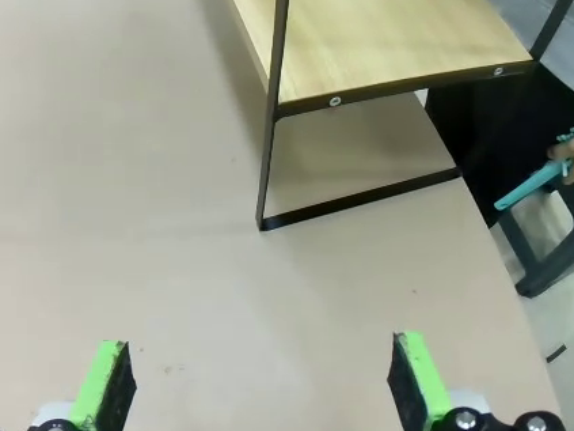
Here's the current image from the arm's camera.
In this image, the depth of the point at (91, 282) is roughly 380mm.
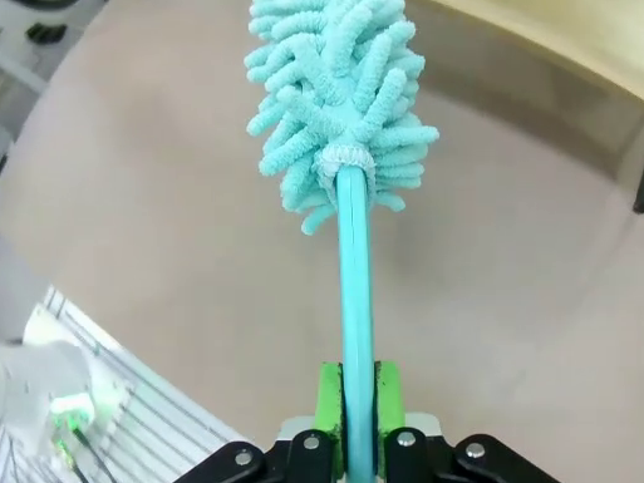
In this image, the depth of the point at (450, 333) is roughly 412mm.
